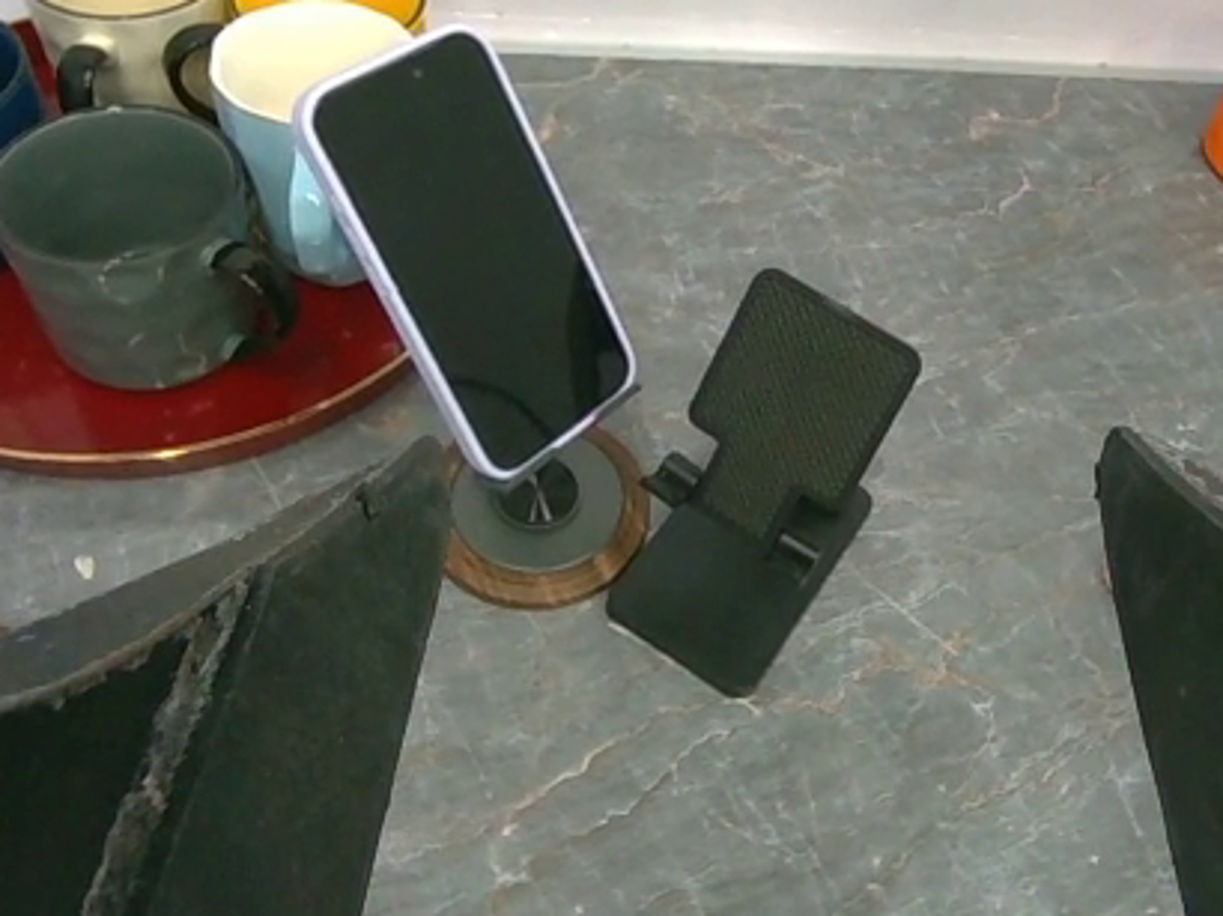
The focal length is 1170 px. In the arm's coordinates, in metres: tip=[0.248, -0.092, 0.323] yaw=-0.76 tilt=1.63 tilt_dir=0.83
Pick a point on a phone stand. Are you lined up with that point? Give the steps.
Phone stand: at (803, 392)
Going straight down, the gripper lands: below the picture
Error right in the picture ≈ 0.043 m
Error up in the picture ≈ 0.179 m
Picture right, in the arm's axes = (cos(yaw), sin(yaw)) = (cos(-0.76), sin(-0.76)) = (0.725, -0.689)
Picture up, in the arm's axes = (-sin(yaw), cos(yaw)) = (0.689, 0.725)
Move = error right · picture right + error up · picture up = 0.043 · (0.725, -0.689) + 0.179 · (0.689, 0.725) = (0.155, 0.100) m
New position = tip + move = (0.248, -0.092) + (0.155, 0.100) = (0.403, 0.008) m
Length of the move = √(0.155² + 0.100²) = 0.184 m
Lined up (within 0.02 m)? 0.184 ≥ 0.02, so no
